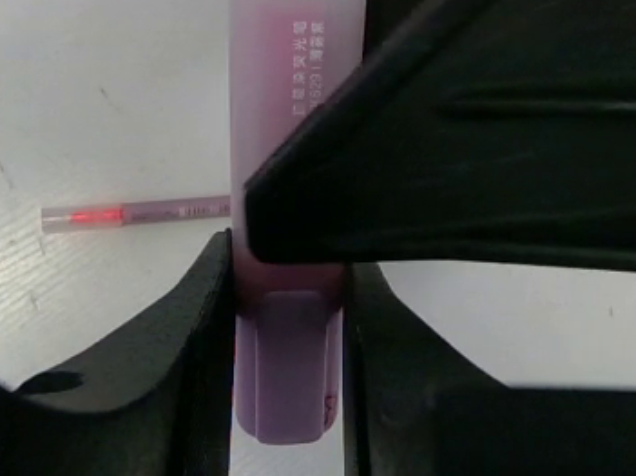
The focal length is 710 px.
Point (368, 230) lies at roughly 11 cm from the camera.
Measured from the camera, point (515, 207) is 11 cm away.
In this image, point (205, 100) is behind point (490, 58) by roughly 29 cm.
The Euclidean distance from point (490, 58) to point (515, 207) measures 2 cm.
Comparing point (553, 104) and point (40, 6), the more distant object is point (40, 6).
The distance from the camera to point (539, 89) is 10 cm.
